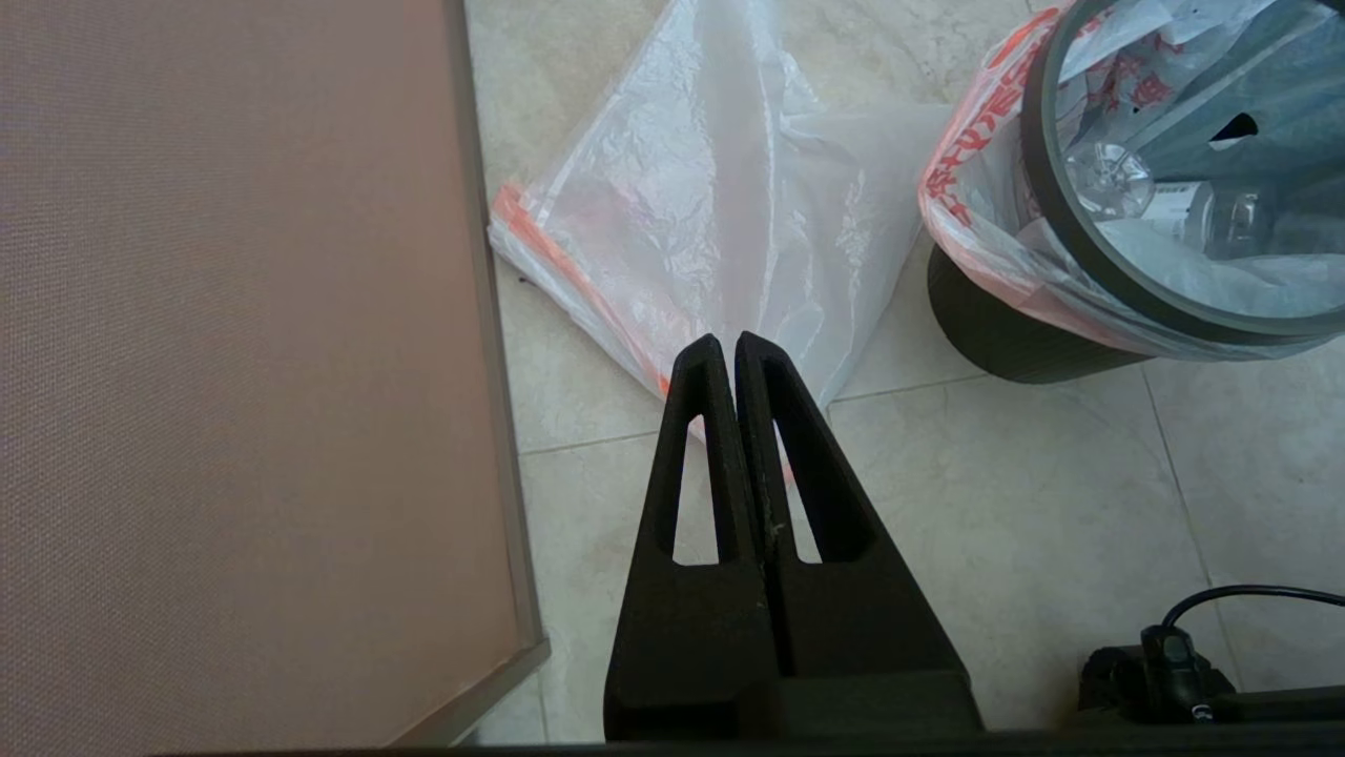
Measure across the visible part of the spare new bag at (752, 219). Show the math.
Real size ≈ 33.8 cm
Edge pixels: (592, 124), (889, 301)
Apparent size = √((889 − 592)² + (301 − 124)²) = 346 px
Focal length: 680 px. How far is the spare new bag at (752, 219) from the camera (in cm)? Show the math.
Distance = focal length × real size ÷ apparent size = 680 × 33.8 ÷ 346 = 66.4 cm
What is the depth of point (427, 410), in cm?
48.1
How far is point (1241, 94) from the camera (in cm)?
46.0
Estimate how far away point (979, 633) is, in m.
0.614
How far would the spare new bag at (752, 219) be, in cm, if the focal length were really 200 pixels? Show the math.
Distance = focal length × real size ÷ apparent size = 200 × 33.8 ÷ 346 = 19.5 cm
